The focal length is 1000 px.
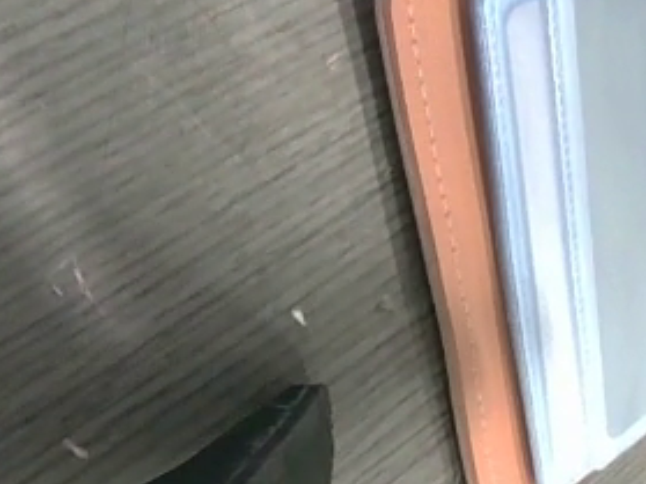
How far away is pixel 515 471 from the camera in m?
0.175

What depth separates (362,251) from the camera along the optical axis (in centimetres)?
15.1

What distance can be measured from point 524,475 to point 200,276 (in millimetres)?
74

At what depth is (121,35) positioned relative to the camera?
124 mm

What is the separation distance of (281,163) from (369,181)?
15 millimetres

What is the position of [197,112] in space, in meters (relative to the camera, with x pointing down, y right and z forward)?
(-0.016, -0.015, 0.132)

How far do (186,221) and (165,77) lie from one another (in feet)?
0.061

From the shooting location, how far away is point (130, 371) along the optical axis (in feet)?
0.450

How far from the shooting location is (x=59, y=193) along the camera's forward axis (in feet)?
0.413

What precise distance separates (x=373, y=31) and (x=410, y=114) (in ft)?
0.041

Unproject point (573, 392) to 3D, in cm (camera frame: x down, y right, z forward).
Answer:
(2.6, 4.4, 17.1)

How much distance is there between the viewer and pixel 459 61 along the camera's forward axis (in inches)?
5.62

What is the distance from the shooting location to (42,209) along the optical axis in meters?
0.125

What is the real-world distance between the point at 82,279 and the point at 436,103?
0.053 metres

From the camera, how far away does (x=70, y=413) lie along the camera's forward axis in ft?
0.442

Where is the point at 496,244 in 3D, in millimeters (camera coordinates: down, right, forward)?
(0, 28, 156)

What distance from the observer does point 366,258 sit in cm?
15.2
